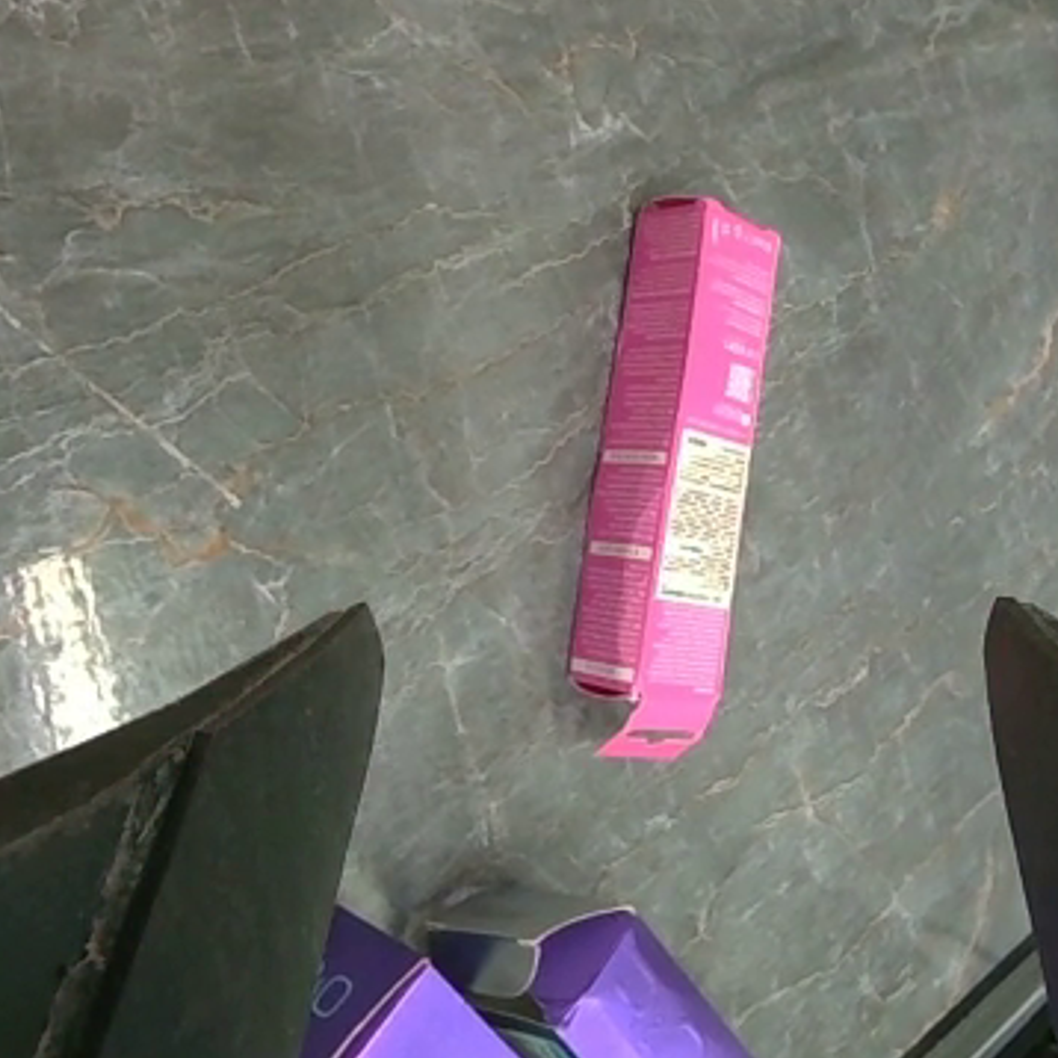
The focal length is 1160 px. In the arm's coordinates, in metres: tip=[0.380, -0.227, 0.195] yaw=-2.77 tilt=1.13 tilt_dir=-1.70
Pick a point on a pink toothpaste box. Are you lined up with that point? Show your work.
Pink toothpaste box: pixel (698, 291)
Spot straight below the gripper: (151, 588)
Gap right in the picture ≈ 0.154 m
Gap up in the picture ≈ 0.088 m
Picture right, in the arm's axes = (cos(yaw), sin(yaw)) = (cos(-2.77), sin(-2.77)) = (-0.932, -0.363)
Picture up, in the arm's axes = (-sin(yaw), cos(yaw)) = (0.363, -0.932)
Move = gap right × picture right + gap up × picture up = 0.154 × (-0.932, -0.363) + 0.088 × (0.363, -0.932) = (-0.112, -0.138) m
New position = tip + move = (0.380, -0.227) + (-0.112, -0.138) = (0.268, -0.365) m
Length of the move = √((-0.112)² + (-0.138)²) = 0.178 m
Lined up (within 0.02 m)? 0.178 ≥ 0.02, so no
